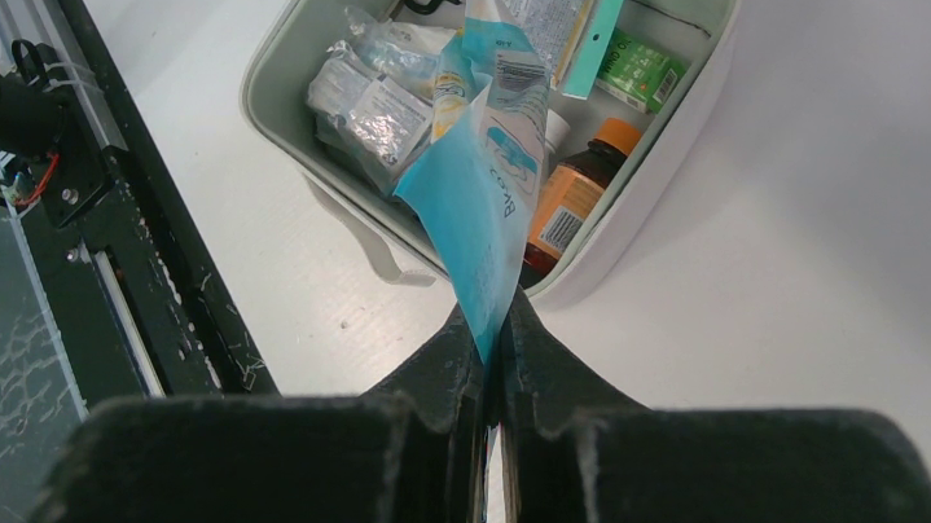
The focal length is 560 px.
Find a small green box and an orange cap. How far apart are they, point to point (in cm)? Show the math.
Small green box: pixel (639, 77), depth ≈ 34.5 cm
Orange cap: pixel (619, 135), depth ≈ 32.6 cm
Gap across the image ≈ 4.3 cm
Depth gap = 34.5 − 32.6 = 1.9 cm
Total distance = √(gap across the image² + depth gap²) = √(4.3² + 1.9²) = 4.7 cm
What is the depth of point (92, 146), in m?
0.501
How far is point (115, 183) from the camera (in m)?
0.491
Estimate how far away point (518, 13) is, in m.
0.376
